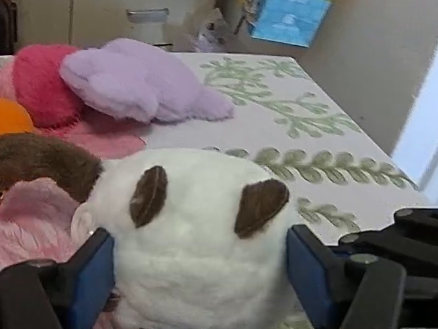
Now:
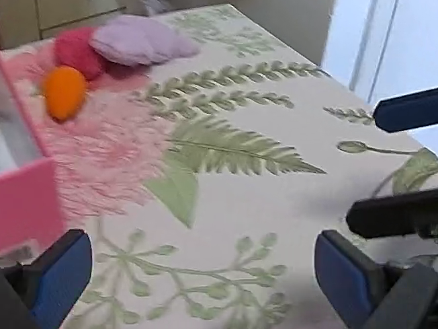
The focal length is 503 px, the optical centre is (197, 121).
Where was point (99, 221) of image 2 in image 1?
out of view
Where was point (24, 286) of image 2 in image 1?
on the gripper
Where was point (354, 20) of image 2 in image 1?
out of view
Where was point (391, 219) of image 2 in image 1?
moved
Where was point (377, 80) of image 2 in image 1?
out of view
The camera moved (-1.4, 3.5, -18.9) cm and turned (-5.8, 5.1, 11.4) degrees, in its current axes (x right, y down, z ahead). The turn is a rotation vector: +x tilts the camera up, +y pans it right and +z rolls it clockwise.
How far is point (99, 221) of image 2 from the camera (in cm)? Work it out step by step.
In image 1: out of view, so can't triangulate
Depth ≈ 36.0 cm
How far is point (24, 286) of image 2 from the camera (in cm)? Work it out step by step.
In image 1: it moves with the camera, so can't triangulate
Depth ≈ 10.3 cm
